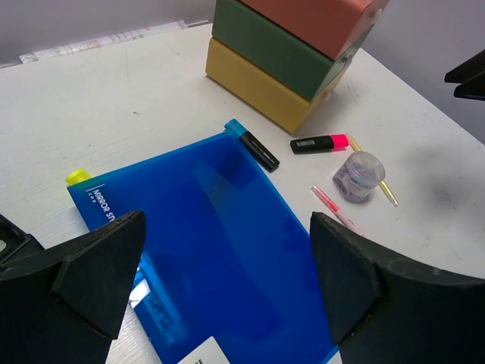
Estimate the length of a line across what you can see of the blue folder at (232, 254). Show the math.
Physical size ≈ 23.8 cm
Endpoints: (134, 309), (297, 219)
Size in the image = sqrt((297 - 134)^2 + (309 - 219)^2) = 186 px
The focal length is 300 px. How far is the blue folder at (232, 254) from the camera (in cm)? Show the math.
Depth = focal length * physical size / size in the image = 300 * 23.8 / 186 = 38.4 cm
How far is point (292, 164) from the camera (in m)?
0.481
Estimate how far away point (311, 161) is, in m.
0.494
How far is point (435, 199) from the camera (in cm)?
51.1
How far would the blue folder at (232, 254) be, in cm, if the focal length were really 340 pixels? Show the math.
Depth = focal length * physical size / size in the image = 340 * 23.8 / 186 = 43.5 cm
